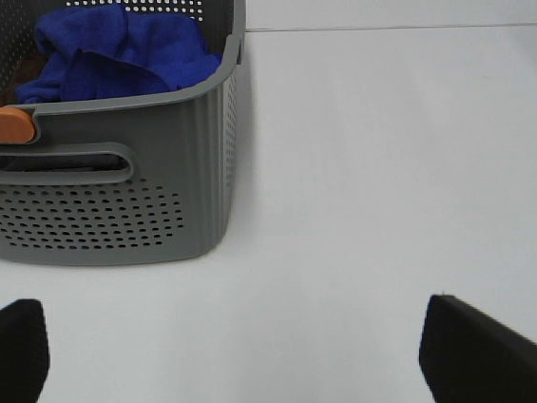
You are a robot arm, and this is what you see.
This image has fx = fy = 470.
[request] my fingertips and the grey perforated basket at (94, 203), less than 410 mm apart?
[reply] yes
